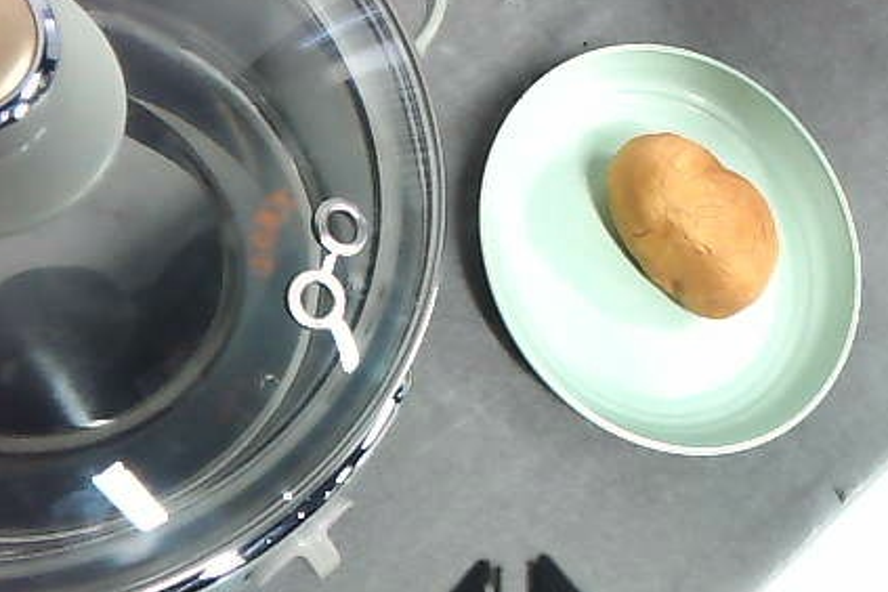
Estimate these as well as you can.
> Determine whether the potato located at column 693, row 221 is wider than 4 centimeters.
yes
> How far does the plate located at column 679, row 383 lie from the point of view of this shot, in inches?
18.1 inches
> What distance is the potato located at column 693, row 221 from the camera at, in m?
0.437 meters
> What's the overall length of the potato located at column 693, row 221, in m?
0.092 meters
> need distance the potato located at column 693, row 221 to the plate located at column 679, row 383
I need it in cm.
7.8 centimeters
